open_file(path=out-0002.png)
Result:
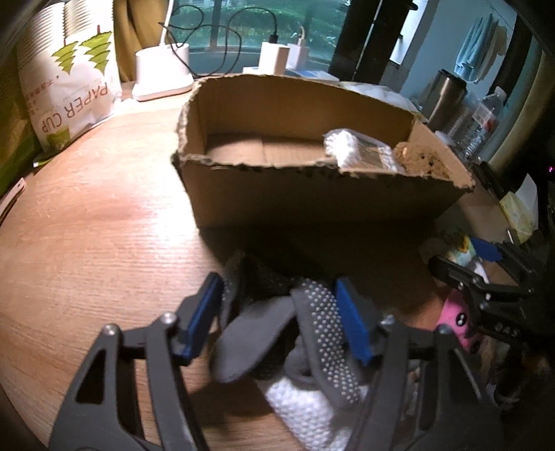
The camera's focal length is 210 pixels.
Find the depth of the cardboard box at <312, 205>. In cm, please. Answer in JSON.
{"value_cm": 13.1}
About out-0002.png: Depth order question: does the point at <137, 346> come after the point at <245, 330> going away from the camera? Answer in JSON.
{"value": false}
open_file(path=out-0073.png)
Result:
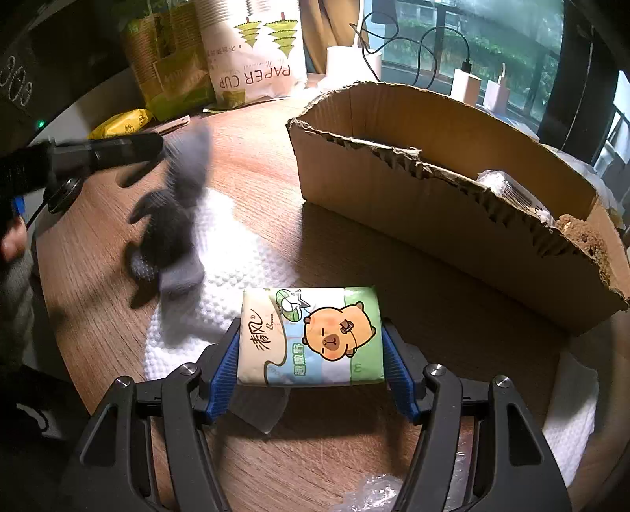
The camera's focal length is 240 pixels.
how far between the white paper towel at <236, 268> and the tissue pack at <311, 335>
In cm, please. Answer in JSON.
{"value_cm": 7.1}
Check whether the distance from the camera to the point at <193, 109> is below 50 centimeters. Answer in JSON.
{"value": true}
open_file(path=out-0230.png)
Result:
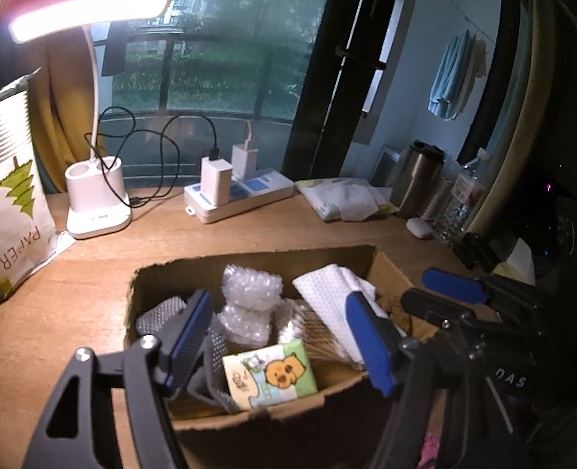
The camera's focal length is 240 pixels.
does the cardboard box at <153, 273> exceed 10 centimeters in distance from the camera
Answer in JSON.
{"value": true}
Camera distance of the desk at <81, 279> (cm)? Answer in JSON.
{"value_cm": 19.9}
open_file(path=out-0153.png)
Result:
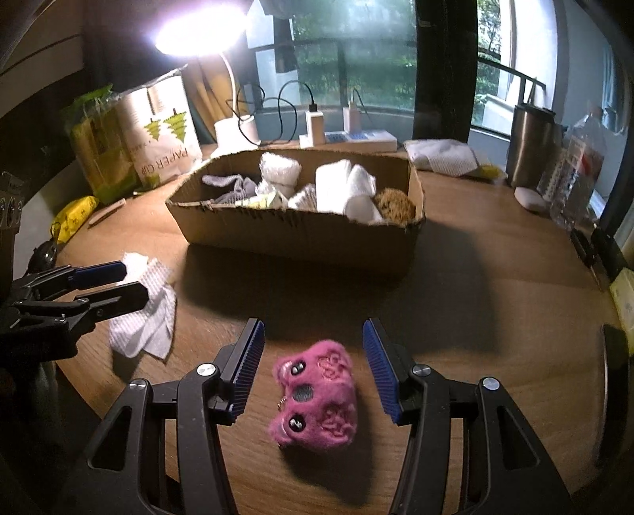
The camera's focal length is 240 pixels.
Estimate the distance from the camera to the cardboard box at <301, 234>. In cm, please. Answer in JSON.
{"value_cm": 20.6}
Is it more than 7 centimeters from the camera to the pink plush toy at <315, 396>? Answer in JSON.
{"value": true}
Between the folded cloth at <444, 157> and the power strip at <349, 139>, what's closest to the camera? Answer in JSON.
{"value": "folded cloth"}
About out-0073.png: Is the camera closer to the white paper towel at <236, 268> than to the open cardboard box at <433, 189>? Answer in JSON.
{"value": false}
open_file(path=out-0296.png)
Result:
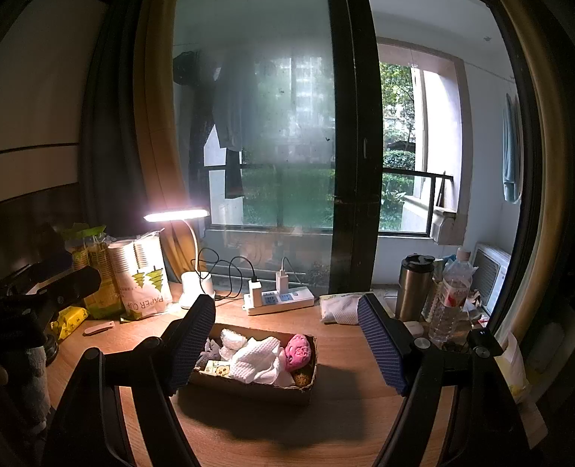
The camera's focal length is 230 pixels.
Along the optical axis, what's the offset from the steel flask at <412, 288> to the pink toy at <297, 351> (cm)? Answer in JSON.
{"value_cm": -13.1}
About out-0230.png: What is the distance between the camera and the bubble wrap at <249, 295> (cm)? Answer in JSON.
{"value_cm": 19.2}
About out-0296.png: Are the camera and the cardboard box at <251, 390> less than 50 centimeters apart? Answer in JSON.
{"value": true}
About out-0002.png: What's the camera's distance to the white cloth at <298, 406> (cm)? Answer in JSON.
{"value_cm": 7.5}
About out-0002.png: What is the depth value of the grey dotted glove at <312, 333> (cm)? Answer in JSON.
{"value_cm": 8.6}
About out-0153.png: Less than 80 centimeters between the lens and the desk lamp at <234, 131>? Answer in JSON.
{"value": true}
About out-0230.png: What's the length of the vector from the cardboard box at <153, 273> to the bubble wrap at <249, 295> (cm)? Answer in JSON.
{"value_cm": 8.4}
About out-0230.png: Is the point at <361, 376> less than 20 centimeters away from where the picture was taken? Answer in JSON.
{"value": true}
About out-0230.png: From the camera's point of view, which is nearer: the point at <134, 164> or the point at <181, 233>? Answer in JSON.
{"value": "point at <181, 233>"}
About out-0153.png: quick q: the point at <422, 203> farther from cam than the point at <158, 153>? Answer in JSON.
{"value": false}
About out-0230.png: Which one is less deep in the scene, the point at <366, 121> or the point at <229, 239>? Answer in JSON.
{"value": "point at <229, 239>"}
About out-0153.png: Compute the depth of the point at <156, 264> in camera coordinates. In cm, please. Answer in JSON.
{"value_cm": 22.9}
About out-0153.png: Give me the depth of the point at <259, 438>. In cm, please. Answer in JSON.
{"value_cm": 13.1}
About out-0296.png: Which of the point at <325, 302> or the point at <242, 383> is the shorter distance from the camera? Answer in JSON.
{"value": "point at <242, 383>"}
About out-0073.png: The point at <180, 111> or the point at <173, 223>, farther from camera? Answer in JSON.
{"value": "point at <180, 111>"}
